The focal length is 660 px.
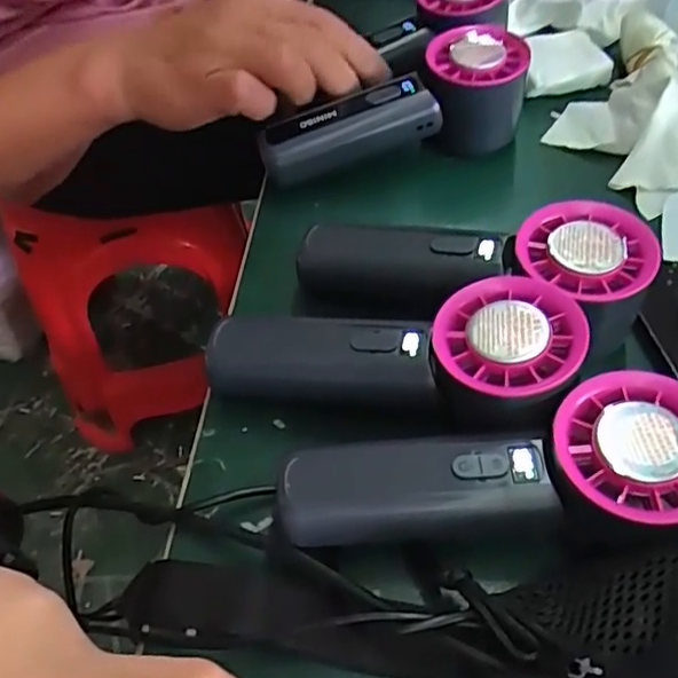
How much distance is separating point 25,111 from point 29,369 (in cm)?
81.4

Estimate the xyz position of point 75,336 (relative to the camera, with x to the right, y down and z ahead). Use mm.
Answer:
(-348, -4, 876)

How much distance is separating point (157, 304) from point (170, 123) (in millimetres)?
895

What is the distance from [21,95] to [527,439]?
379mm

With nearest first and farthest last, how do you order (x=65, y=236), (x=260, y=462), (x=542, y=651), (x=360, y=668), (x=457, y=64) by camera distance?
(x=542, y=651), (x=360, y=668), (x=260, y=462), (x=457, y=64), (x=65, y=236)

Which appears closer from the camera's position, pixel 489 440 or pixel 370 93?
pixel 489 440

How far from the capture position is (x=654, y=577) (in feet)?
0.688

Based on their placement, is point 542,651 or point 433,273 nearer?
point 542,651

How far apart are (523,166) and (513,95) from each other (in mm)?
47

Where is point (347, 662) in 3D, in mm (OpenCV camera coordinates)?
(3, 114, 234)

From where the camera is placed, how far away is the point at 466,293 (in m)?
0.274

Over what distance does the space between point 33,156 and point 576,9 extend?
38.4 centimetres

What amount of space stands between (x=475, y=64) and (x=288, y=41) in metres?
0.106

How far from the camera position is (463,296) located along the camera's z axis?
274mm

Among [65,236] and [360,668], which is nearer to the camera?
[360,668]

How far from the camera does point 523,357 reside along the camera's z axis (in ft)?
0.815

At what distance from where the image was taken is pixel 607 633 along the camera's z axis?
0.670ft

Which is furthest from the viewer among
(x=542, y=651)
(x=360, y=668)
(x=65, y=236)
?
(x=65, y=236)

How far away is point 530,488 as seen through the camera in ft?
0.769

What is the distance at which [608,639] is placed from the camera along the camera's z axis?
20.3cm

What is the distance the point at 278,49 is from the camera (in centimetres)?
35.1

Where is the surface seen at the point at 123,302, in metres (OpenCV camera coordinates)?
(-0.425, -0.071, 1.309)

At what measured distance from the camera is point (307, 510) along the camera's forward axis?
0.245 m
